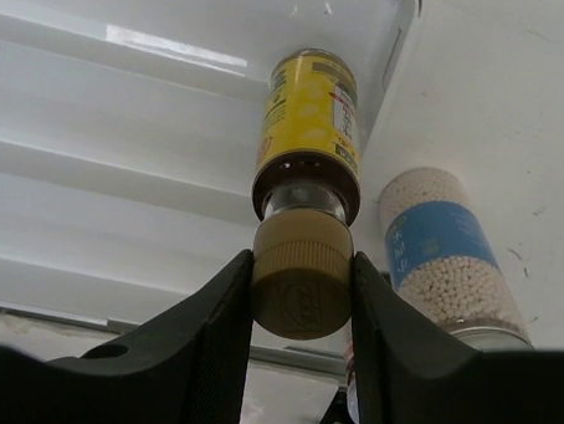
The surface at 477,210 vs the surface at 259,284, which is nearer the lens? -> The surface at 259,284, I think.
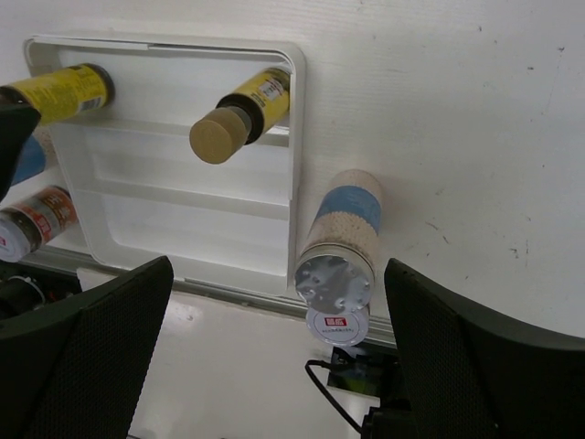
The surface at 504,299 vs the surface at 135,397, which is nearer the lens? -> The surface at 135,397, I think.
